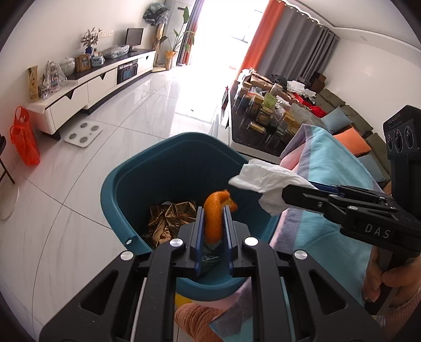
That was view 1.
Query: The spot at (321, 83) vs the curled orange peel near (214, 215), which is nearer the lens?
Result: The curled orange peel near (214, 215) is closest.
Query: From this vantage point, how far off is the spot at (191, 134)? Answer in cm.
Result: The depth is 21.2 centimeters.
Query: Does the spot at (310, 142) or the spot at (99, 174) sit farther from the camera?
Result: The spot at (99, 174) is the farther one.
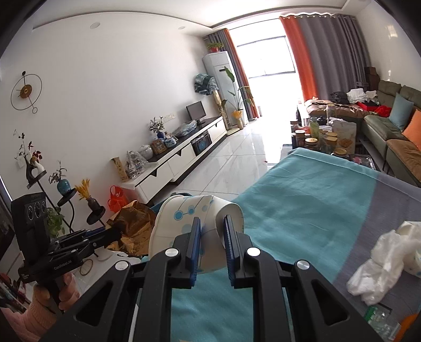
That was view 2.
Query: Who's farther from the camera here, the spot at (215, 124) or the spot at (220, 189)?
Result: Probably the spot at (215, 124).
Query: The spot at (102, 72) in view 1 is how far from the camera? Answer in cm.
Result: That's 109.5 centimeters.
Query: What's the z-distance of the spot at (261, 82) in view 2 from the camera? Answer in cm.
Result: That's 341.5 centimeters.
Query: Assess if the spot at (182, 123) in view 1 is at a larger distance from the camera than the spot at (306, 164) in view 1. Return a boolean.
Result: True
